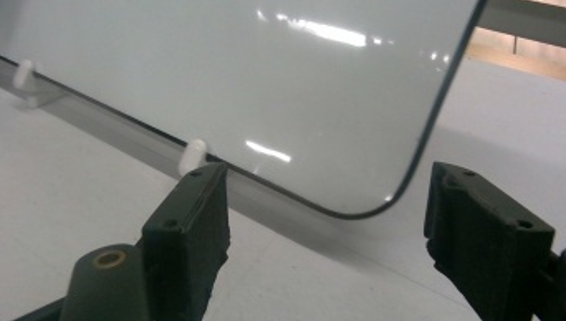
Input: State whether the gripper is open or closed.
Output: The gripper is open.
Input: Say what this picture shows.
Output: A glossy, pale panel with a dark edge and a rounded corner stands over a white surface, with two dark gripper fingers in the foreground.
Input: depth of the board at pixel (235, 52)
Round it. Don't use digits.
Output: Twenty-one centimetres.
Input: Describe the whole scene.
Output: A shiny, light grey or white panel with a thin dark edge and a rounded corner fills much of the upper part of the view, reflecting bright lights. Two small white pegs or clips sit along its lower edge, and a plain white surface lies behind and below it. Two dark gripper fingers reach in at the bottom left and right, with a gap between them.
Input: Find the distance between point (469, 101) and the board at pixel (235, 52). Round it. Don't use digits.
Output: Twenty-two centimetres.
